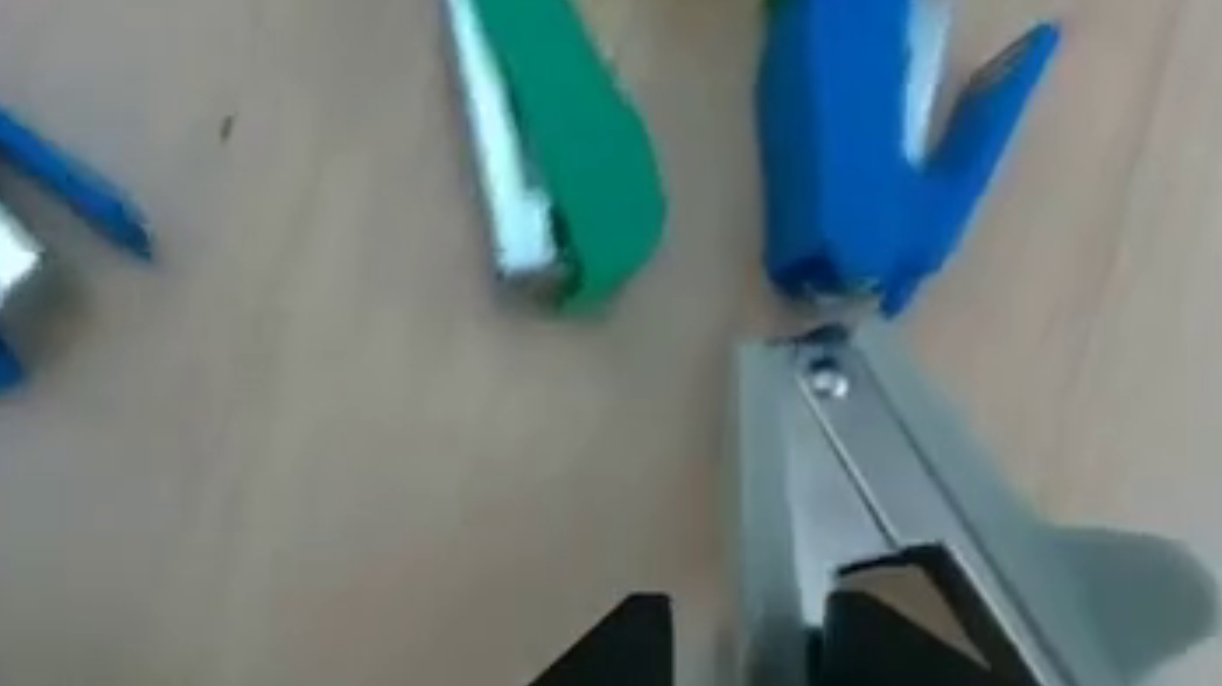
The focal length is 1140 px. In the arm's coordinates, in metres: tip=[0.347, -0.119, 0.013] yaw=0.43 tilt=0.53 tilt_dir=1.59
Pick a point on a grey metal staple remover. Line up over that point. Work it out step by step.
Grey metal staple remover: pixel (926, 547)
Going straight down, the gripper lands at: (734, 643)
Gap right in the image: about 0.021 m
Gap up in the image: about 0.010 m
Image right, in the arm's axes = (cos(yaw), sin(yaw)) = (cos(0.43), sin(0.43)) = (0.909, 0.417)
Image up, in the arm's axes = (-sin(yaw), cos(yaw)) = (-0.417, 0.909)
Move = gap right * image right + gap up * image up = 0.021 * (0.909, 0.417) + 0.010 * (-0.417, 0.909) = (0.015, 0.018) m
Goal = tip + move = (0.347, -0.119) + (0.015, 0.018) = (0.362, -0.101) m
Length of the move = sqrt(0.015^2 + 0.018^2) = 0.023 m
Lined up before the move (within 0.02 m)? 0.023 >= 0.02, so no
